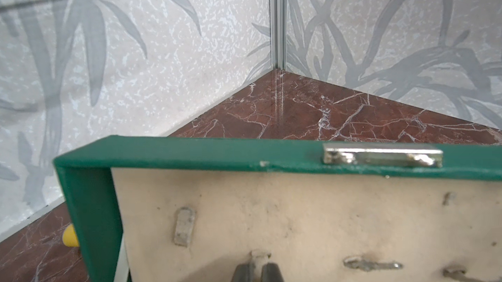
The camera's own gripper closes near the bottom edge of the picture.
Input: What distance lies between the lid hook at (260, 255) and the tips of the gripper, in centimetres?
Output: 1.2
